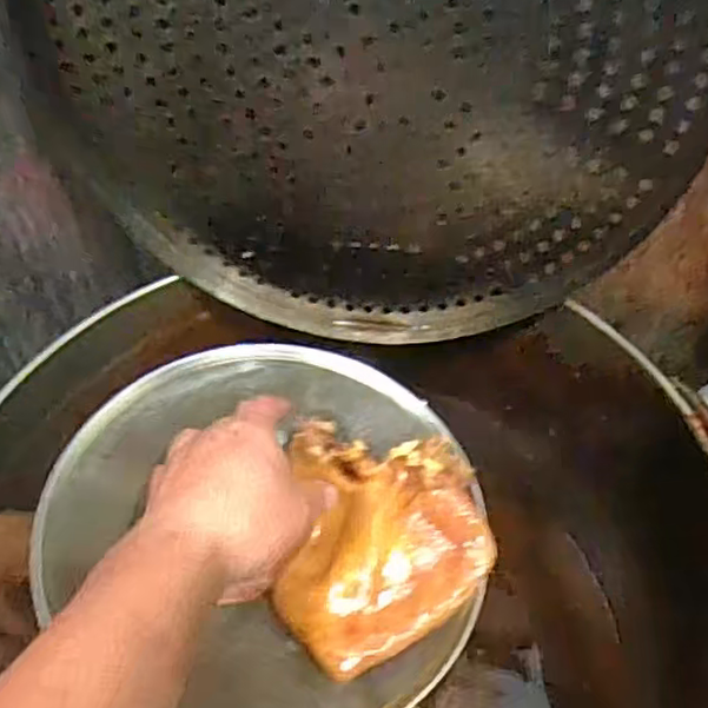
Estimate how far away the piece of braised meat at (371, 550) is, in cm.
49.6
